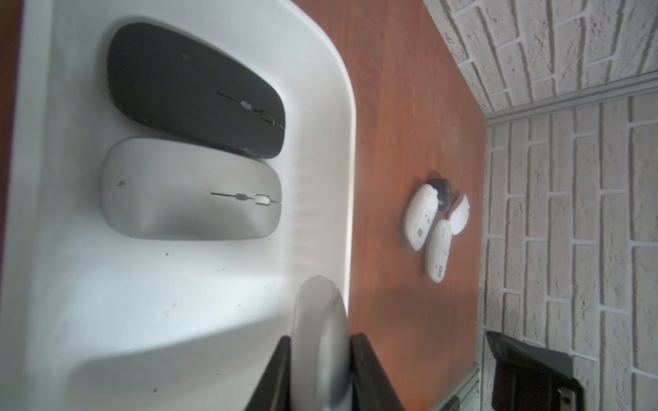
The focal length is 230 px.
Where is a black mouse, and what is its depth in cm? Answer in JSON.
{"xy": [179, 86], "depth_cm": 13.5}
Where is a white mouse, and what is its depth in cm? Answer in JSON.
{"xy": [177, 190], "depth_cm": 13.3}
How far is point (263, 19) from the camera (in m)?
0.144
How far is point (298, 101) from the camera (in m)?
0.199
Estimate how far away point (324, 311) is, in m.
0.081
